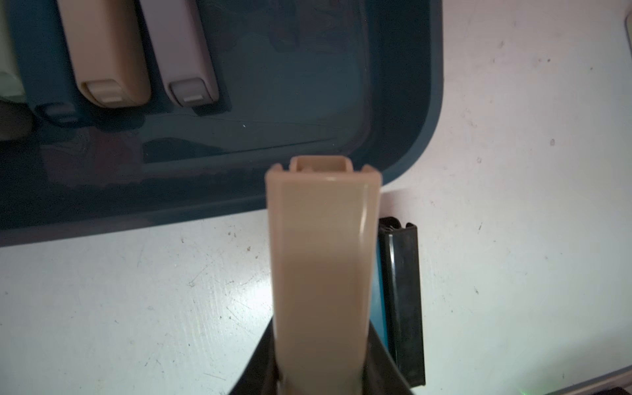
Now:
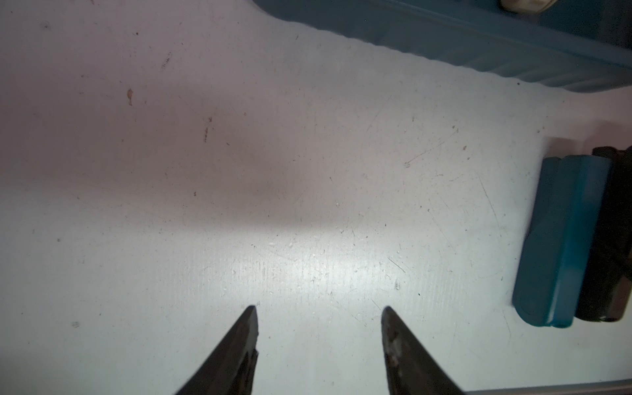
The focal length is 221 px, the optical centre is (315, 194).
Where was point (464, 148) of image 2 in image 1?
[248, 249]
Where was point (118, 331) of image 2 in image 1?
out of view
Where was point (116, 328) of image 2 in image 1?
out of view
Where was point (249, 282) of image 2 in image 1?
out of view
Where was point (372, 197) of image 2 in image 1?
[166, 324]
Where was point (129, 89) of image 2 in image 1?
out of view
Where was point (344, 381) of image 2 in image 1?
out of view
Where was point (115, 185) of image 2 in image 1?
out of view
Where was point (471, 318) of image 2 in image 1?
out of view
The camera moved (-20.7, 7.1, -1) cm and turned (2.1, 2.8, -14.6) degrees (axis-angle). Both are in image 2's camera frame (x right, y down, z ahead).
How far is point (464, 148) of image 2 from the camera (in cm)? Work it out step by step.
Match in image 1: (248, 249)
Lens distortion: small
With the camera's turn undone = (248, 249) rotated by (-2.1, -2.8, 14.6) degrees = (222, 238)
Disparity in x = 222 − 464 = -242 px
Pixels from centre = 222 − 315 = -93 px
Depth = (focal length × move right − pixels from centre × move ahead) / disparity = (221 × (-20.7) − (-93) × (-1)) / (-242) = (-4574.7 − 93) / (-242) = -4667.7 / (-242) = 19.3 cm
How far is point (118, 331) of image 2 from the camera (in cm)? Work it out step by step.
Match in image 1: out of view, so can't triangulate
Estimated depth ≈ 17.2 cm
